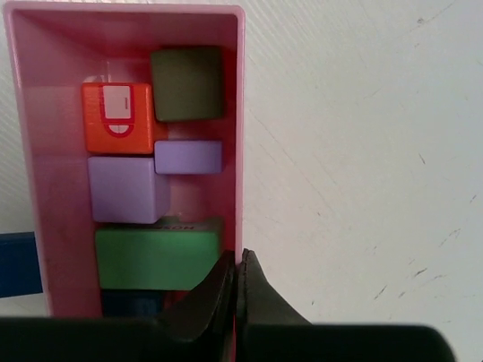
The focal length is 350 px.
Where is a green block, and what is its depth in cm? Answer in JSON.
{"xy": [156, 255], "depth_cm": 16.4}
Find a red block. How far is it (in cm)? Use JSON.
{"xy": [117, 116], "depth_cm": 14.6}
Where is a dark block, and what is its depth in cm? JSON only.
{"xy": [187, 82], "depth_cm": 14.5}
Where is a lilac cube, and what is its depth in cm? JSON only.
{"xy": [122, 188], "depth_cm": 15.4}
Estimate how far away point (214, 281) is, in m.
0.106
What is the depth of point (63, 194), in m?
0.135
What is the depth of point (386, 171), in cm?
25.9
